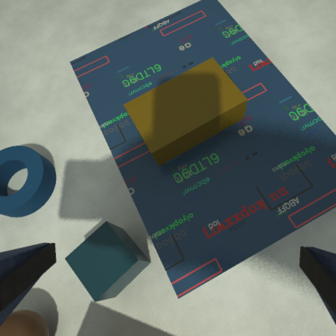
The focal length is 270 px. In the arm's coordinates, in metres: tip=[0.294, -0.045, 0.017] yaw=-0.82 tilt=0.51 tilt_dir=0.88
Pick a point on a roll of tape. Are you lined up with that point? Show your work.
Roll of tape: at (3, 173)
Going straight down, the gripper lands at: (189, 260)
Gap right in the image ≈ -0.167 m
Gap up in the image ≈ 0.071 m
Image right, in the arm's axes = (cos(yaw), sin(yaw)) = (cos(-0.82), sin(-0.82)) = (0.682, -0.731)
Image up, in the arm's axes = (-sin(yaw), cos(yaw)) = (0.731, 0.682)
Move = gap right × image right + gap up × image up = -0.167 × (0.682, -0.731) + 0.071 × (0.731, 0.682) = (-0.062, 0.170) m
New position = tip + move = (0.294, -0.045) + (-0.062, 0.170) = (0.232, 0.125) m
Length of the move = √((-0.062)² + 0.170²) = 0.181 m
Lined up (within 0.02 m)? 0.181 ≥ 0.02, so no
